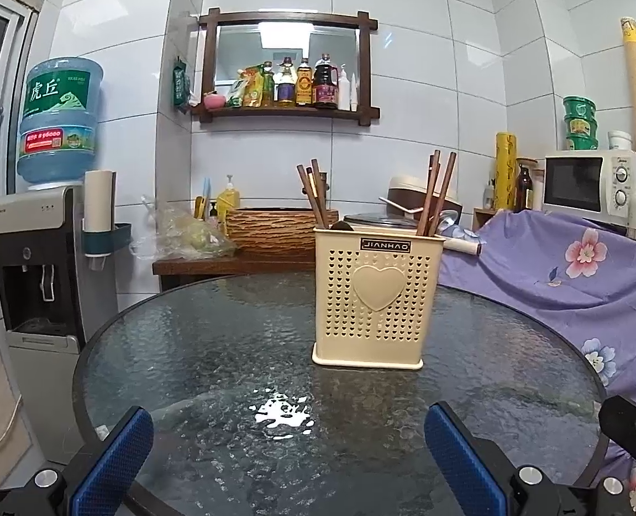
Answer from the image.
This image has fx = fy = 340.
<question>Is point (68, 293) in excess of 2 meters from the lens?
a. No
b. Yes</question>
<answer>a. No</answer>
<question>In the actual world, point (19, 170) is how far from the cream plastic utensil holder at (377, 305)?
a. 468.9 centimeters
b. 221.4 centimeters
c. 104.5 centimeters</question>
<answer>c. 104.5 centimeters</answer>
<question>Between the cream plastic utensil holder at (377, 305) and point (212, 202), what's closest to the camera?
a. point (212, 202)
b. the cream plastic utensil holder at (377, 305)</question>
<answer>b. the cream plastic utensil holder at (377, 305)</answer>
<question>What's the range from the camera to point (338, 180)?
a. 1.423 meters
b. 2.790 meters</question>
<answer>a. 1.423 meters</answer>
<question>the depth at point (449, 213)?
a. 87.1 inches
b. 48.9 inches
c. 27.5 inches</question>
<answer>b. 48.9 inches</answer>
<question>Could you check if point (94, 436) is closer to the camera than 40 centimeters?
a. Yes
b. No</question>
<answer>a. Yes</answer>
